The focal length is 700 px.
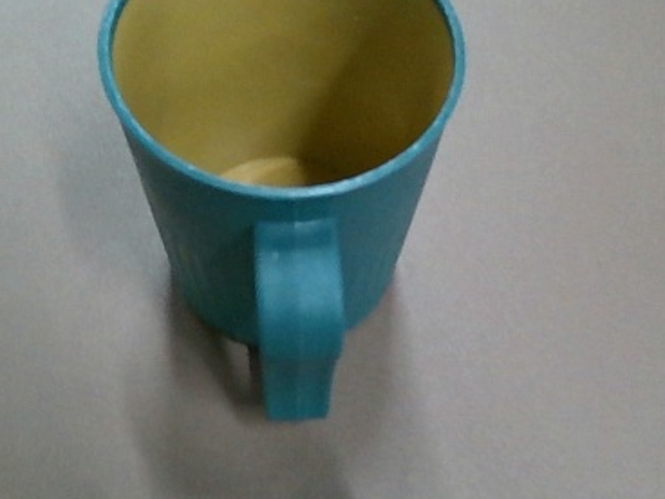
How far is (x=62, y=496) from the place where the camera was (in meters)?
0.197

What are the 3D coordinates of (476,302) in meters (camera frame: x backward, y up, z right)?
(-0.237, -0.018, 0.049)

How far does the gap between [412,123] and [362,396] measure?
0.085 m

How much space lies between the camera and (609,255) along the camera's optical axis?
0.820ft

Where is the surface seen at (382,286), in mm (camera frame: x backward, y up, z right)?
(-216, -12, 15)

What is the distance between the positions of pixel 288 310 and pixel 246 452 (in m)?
0.083

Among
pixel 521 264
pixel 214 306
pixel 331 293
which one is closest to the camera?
pixel 331 293

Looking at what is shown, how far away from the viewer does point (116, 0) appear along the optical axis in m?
0.158

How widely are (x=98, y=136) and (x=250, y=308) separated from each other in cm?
11.1

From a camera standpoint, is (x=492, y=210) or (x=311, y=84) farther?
(x=492, y=210)

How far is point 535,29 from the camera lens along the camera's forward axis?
304 mm

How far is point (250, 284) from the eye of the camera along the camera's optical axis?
176 mm

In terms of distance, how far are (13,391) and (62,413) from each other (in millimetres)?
17

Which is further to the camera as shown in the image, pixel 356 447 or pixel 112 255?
pixel 112 255

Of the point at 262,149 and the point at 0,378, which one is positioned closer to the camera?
the point at 0,378

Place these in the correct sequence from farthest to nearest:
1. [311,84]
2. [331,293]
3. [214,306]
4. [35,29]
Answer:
[35,29]
[311,84]
[214,306]
[331,293]

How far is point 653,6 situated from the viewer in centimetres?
31.6

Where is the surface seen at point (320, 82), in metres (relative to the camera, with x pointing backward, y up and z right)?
(-0.224, 0.052, -0.004)

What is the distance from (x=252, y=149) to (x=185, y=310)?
62mm

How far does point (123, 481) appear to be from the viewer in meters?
0.201

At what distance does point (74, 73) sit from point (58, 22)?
2.7cm

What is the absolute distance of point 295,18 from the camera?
7.93 inches

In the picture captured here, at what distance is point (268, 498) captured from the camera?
201mm
